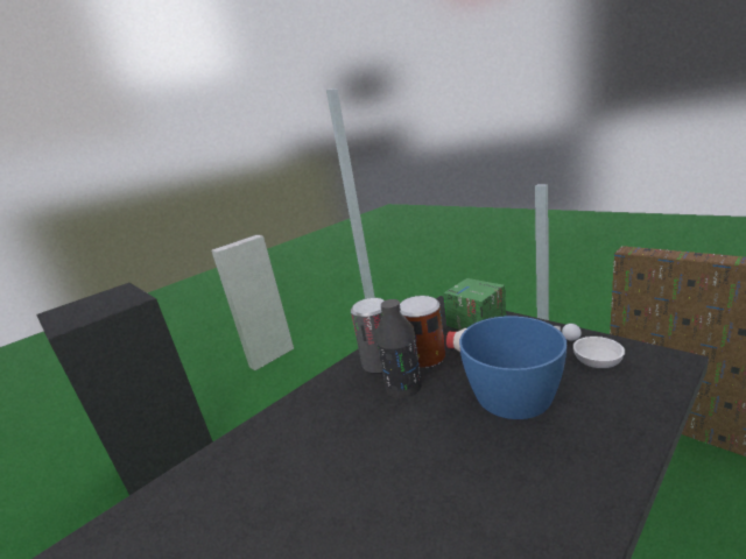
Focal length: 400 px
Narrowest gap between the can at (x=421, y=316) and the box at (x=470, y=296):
77mm
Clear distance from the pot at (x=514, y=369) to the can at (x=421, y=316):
68mm
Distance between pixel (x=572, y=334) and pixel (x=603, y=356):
60mm
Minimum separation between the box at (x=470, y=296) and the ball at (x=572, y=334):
119mm
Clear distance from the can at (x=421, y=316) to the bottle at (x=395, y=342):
21mm
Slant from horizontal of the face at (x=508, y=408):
74°
